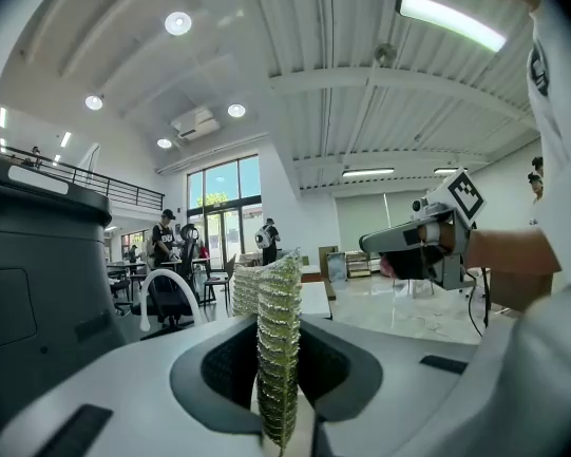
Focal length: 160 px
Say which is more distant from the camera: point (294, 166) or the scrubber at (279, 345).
Point (294, 166), it's more distant.
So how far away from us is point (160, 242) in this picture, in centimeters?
It's 197.2cm away.
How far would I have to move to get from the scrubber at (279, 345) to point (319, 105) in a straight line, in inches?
The distance is about 95.0in.
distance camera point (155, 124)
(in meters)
Point (155, 124) sits about 3.807m away.
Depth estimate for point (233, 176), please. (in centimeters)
537.6cm, roughly.
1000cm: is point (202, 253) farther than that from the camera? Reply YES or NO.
NO
